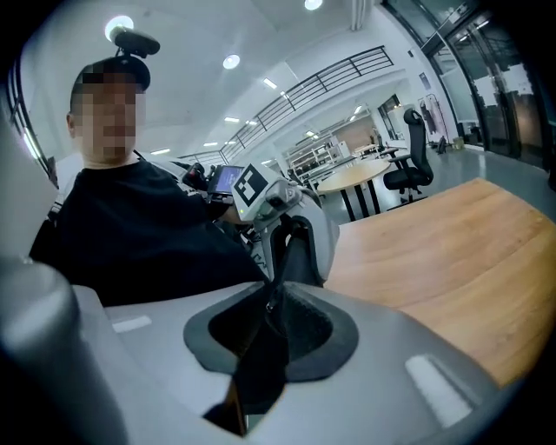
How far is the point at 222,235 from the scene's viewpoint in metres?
0.269

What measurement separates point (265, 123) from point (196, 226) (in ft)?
17.317

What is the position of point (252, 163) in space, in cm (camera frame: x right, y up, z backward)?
(-3.5, 8.4, -19.2)

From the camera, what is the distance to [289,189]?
0.178 m

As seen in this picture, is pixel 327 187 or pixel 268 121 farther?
pixel 268 121

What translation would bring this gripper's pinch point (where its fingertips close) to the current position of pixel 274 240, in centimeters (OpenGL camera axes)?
(0.6, 2.0, -9.0)

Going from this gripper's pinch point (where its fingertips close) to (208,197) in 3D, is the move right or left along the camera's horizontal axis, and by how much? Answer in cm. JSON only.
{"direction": "left", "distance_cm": 15.8}

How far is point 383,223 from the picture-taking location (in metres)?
0.515

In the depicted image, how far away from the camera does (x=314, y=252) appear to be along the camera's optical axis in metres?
0.146

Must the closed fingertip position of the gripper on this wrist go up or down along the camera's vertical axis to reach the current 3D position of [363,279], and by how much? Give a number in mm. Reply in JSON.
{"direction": "down", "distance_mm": 147}

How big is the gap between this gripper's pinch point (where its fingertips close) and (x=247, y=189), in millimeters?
138

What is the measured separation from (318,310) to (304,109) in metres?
4.825

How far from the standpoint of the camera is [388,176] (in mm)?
1281

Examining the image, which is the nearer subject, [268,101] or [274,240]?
[274,240]

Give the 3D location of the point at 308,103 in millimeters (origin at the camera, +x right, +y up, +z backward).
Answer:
(1033, 3487, -3186)

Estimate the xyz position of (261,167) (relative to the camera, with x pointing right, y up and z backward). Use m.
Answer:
(-0.019, 0.075, -0.185)

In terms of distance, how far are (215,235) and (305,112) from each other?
4.743 metres

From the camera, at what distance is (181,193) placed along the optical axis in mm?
232

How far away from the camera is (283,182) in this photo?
178 mm

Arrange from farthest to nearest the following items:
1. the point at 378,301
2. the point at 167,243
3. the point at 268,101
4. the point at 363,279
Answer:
1. the point at 268,101
2. the point at 363,279
3. the point at 378,301
4. the point at 167,243

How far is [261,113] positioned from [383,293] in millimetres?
5572

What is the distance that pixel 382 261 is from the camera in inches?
14.52

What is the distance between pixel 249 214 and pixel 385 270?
17.76 inches

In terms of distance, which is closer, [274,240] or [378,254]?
[274,240]

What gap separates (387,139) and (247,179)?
19.853ft

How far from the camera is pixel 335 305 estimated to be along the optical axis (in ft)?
0.211

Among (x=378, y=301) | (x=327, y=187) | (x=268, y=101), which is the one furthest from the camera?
(x=268, y=101)
